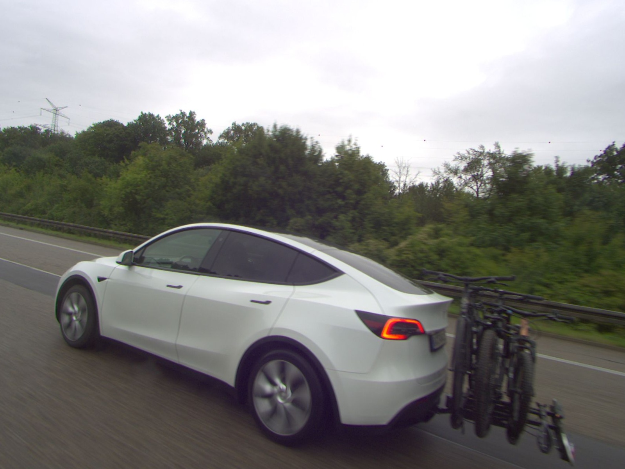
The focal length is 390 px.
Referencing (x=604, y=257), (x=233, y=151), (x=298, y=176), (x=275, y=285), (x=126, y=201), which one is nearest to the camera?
(x=275, y=285)

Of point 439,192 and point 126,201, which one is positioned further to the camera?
point 439,192

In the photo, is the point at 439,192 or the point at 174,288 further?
the point at 439,192

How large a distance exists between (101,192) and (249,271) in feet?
109

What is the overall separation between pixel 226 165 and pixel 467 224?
45.7ft

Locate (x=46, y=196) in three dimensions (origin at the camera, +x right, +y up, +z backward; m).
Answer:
(-22.50, 3.05, -32.45)

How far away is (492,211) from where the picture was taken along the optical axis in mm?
19295

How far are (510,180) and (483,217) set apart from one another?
2.51 m

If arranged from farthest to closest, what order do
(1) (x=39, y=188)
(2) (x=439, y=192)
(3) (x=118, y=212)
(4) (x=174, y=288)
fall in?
(2) (x=439, y=192), (1) (x=39, y=188), (3) (x=118, y=212), (4) (x=174, y=288)

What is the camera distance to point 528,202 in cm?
1908

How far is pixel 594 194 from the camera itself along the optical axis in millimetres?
31173

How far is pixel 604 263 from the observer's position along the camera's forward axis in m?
14.2

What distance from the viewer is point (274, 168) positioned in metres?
20.0

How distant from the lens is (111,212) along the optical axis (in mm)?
28885

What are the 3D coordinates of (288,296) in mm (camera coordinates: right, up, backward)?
(-193, -467, -3025)

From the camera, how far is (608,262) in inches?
570

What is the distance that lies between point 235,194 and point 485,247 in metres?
12.9

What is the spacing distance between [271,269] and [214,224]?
1841 cm

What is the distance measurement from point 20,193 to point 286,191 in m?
29.4

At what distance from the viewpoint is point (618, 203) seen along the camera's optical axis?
3104 centimetres

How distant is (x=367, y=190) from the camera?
21.2m

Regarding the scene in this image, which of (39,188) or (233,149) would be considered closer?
(233,149)

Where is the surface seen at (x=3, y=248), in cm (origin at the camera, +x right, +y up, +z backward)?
(-1038, -46, -1284)
